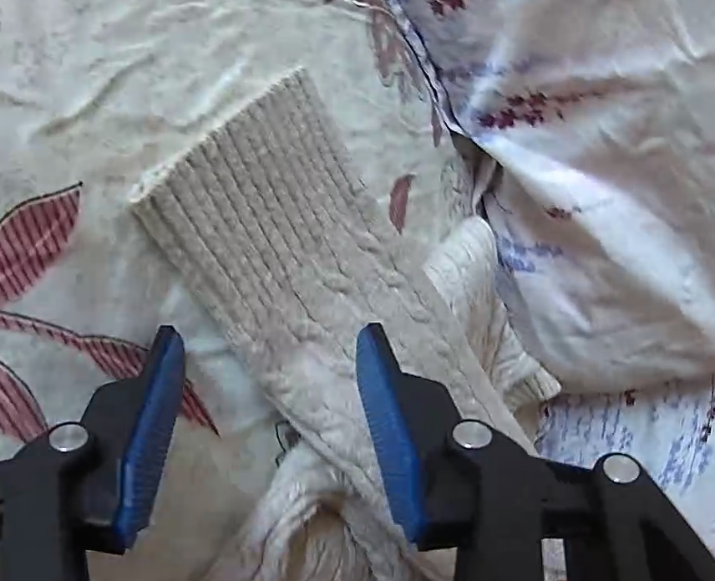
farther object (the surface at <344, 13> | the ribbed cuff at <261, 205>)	surface at <344, 13>
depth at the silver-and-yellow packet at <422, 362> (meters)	Not visible.
